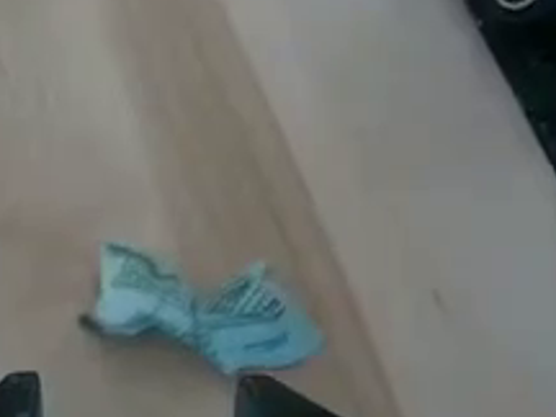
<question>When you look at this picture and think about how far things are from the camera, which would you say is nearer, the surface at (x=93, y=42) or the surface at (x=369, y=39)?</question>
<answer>The surface at (x=93, y=42)</answer>
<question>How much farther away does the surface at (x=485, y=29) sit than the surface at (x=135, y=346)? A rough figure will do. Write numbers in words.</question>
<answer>Seven centimetres</answer>
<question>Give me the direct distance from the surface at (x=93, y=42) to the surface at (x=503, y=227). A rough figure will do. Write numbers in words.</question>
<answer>Ten centimetres</answer>
